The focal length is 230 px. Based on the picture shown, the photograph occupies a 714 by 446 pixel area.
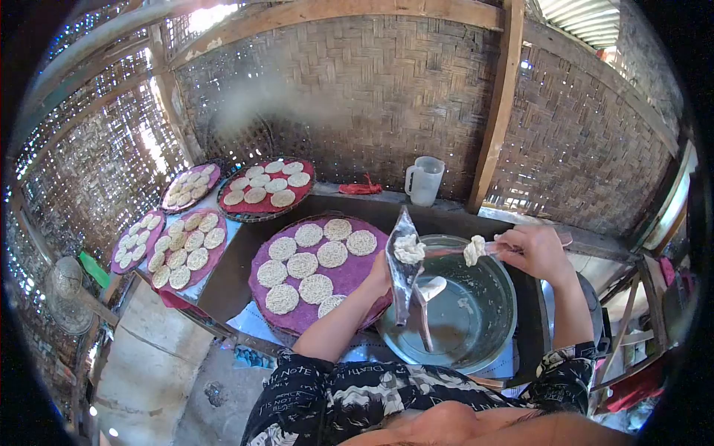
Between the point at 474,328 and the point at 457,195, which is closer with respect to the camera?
the point at 474,328

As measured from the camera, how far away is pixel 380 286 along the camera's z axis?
1.294ft

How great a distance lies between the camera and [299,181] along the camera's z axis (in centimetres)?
77.6

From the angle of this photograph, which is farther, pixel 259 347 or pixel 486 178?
pixel 486 178

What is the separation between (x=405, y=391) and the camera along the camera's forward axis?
24.9 centimetres

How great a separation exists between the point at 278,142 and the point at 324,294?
0.687 metres

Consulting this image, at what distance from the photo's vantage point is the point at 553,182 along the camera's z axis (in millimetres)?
692

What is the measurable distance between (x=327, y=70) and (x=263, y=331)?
34.98 inches

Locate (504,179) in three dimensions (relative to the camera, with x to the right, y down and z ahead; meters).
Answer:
(0.605, -0.186, 0.782)

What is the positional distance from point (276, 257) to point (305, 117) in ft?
1.776

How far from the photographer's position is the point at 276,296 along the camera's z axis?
1.652 ft

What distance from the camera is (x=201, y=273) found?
522 mm

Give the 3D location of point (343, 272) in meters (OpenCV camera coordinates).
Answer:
(-0.034, 0.120, 0.562)

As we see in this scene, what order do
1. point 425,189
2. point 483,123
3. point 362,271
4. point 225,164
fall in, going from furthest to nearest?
point 225,164, point 425,189, point 483,123, point 362,271

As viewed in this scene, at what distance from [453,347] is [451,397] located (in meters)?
0.430

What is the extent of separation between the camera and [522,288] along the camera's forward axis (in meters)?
0.536

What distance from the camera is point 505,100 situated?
477mm

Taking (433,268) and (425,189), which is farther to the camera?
(425,189)

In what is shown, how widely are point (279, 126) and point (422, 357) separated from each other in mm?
989

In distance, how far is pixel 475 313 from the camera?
0.644 metres

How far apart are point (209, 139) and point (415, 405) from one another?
52.07 inches

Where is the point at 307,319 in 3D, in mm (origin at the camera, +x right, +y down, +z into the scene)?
(-110, 213, 474)

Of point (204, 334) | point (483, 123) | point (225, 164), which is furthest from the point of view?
point (204, 334)
